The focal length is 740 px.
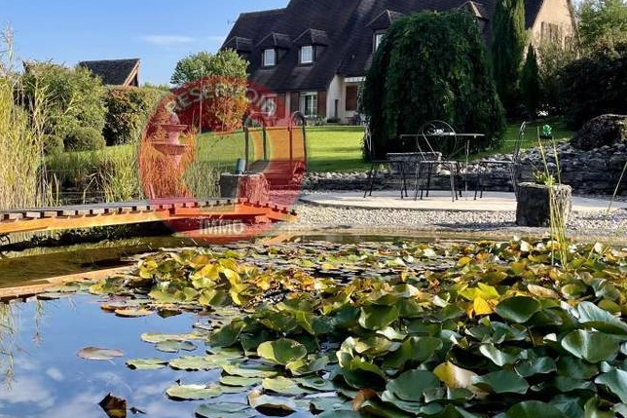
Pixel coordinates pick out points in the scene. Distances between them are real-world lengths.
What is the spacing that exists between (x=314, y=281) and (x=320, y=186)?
7.38 metres

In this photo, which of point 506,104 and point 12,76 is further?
point 506,104

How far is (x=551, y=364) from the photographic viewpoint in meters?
2.42

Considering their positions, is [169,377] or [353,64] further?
[353,64]

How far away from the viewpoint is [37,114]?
6192 mm

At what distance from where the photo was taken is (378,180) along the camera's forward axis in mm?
10940

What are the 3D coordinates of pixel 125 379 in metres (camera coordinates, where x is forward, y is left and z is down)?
(2.60, 0.67, 0.61)

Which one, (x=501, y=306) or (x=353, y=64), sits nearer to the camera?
(x=501, y=306)

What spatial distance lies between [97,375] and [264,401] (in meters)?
0.70

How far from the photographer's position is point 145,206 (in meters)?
6.04

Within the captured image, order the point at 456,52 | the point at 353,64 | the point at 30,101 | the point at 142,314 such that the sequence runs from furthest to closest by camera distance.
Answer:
1. the point at 353,64
2. the point at 456,52
3. the point at 30,101
4. the point at 142,314

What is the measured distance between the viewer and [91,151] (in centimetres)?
1234

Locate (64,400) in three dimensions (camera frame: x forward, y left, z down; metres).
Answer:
(2.38, 0.82, 0.63)

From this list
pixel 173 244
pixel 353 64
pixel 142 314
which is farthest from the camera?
pixel 353 64

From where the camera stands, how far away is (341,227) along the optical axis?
6.81m

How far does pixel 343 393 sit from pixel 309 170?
33.0ft

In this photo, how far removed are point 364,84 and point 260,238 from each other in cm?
761

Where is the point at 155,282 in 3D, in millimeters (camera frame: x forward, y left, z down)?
(4125, 896, 413)

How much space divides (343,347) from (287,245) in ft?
9.74

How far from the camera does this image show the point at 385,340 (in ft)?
8.71

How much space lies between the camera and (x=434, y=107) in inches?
482

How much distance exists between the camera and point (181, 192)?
7858mm

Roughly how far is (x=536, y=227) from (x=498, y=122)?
649cm
